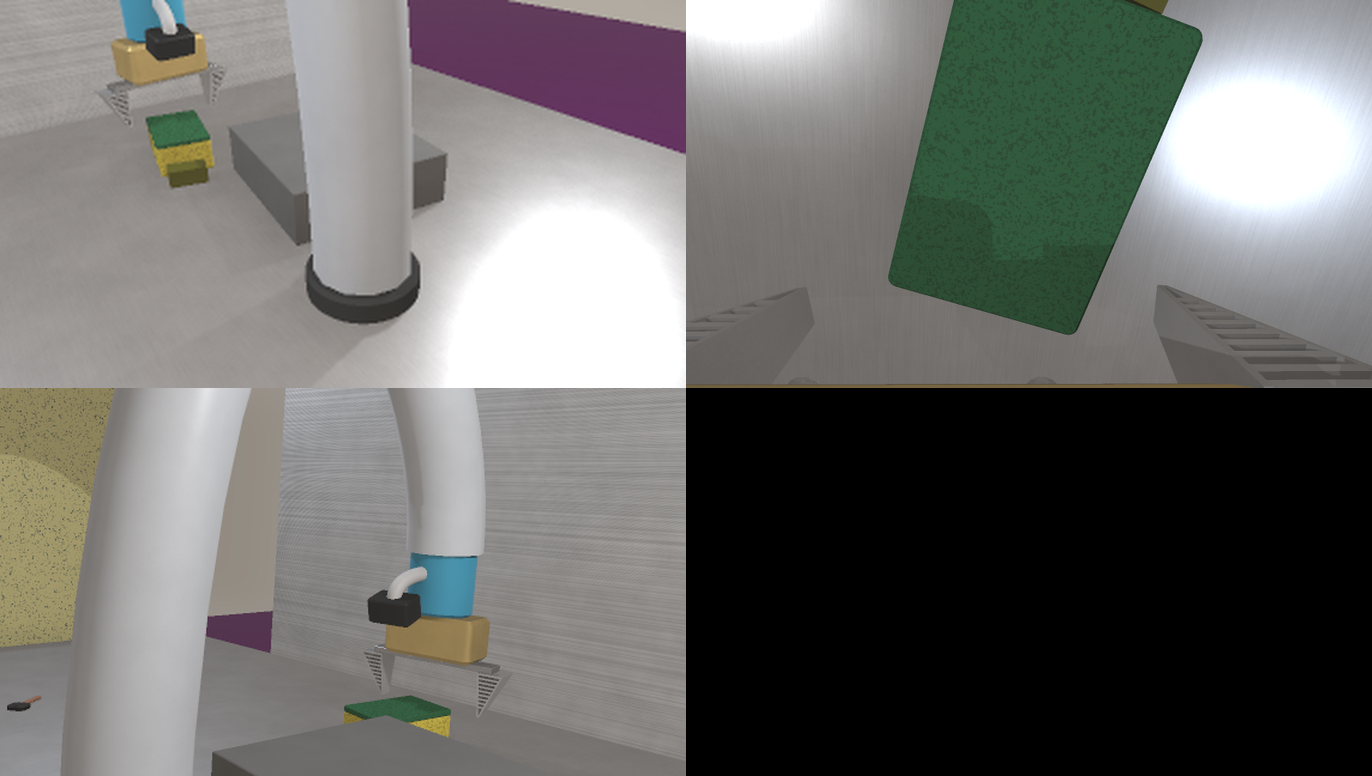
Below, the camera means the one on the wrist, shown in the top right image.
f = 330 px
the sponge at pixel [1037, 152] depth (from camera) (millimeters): 86
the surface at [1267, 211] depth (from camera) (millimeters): 132
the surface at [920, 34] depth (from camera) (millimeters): 114
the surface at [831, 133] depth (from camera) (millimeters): 124
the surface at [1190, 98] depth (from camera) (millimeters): 120
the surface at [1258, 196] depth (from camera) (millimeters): 130
